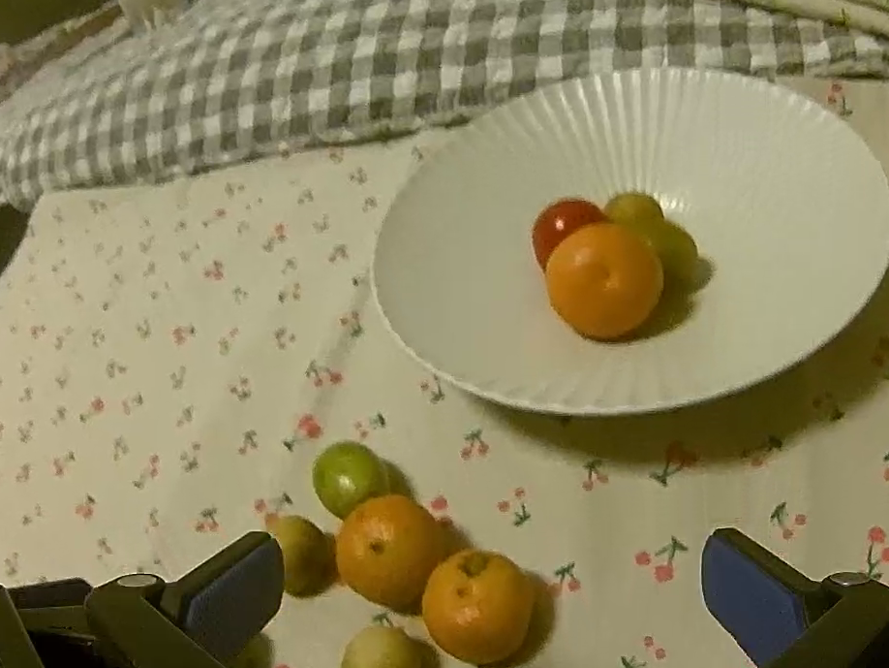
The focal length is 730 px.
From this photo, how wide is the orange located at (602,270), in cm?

approximately 4.1 cm

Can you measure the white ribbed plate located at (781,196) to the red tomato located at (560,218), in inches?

approximately 3.9 in

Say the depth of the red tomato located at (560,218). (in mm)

approximately 289 mm

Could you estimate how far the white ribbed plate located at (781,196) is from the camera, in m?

approximately 0.289 m

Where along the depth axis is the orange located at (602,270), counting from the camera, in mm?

approximately 252 mm

